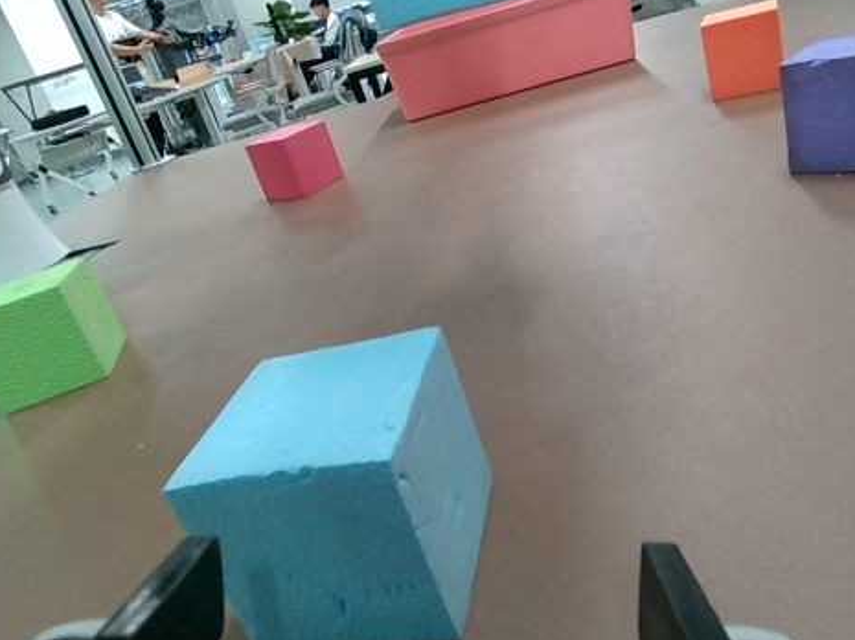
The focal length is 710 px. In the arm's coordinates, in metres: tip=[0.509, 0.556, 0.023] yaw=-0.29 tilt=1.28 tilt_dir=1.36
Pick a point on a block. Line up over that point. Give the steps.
Block: pixel (339, 479)
Where the gripper would land: (437, 556)
Offset right in the picture ≈ -0.016 m
Offset up in the picture ≈ 0.004 m
Picture right, in the arm's axes = (cos(yaw), sin(yaw)) = (cos(-0.29), sin(-0.29)) = (0.958, -0.286)
Picture up, in the arm's axes = (-sin(yaw), cos(yaw)) = (0.286, 0.958)
Move = offset right · picture right + offset up · picture up = -0.016 · (0.958, -0.286) + 0.004 · (0.286, 0.958) = (-0.014, 0.008) m
Target = tip + move = (0.509, 0.556) + (-0.014, 0.008) = (0.495, 0.564) m
Distance to move = √((-0.014)² + 0.008²) = 0.016 m
Lined up already (within 0.02 m)? 0.016 < 0.02, so yes
